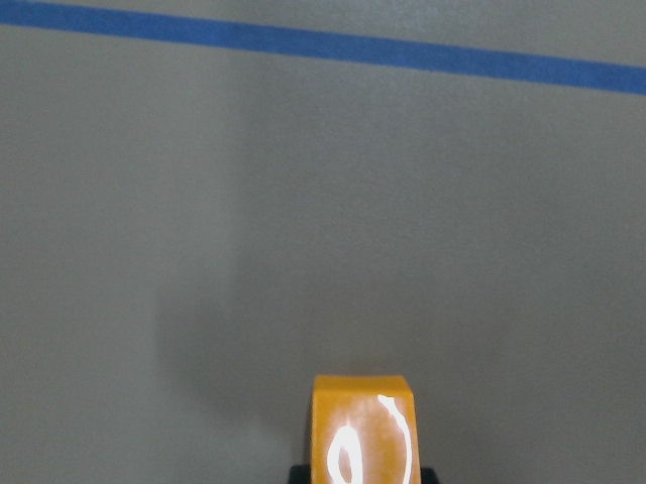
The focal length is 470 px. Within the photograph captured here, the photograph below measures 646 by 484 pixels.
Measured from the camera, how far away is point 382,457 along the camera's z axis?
139 millimetres

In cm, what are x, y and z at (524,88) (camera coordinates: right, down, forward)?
(7.3, -5.6, 17.1)

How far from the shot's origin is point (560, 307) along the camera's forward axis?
169mm

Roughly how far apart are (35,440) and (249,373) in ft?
0.28

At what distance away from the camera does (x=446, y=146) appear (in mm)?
171

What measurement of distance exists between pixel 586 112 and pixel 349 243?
0.324 ft

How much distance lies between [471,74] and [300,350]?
0.12 meters

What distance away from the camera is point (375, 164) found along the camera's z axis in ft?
0.56

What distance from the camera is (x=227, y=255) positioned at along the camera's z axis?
174mm

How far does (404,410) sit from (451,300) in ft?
0.15

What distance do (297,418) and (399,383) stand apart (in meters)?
0.04

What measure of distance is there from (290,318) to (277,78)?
90 millimetres

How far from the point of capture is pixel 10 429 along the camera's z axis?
17.5cm

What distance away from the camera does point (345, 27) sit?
0.17 m

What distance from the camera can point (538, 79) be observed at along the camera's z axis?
0.17m

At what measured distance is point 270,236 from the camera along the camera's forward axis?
173 millimetres

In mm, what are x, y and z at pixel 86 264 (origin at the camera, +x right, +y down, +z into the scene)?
(-90, 9, 176)

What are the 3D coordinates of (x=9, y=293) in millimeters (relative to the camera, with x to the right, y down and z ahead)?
(-119, 20, 176)
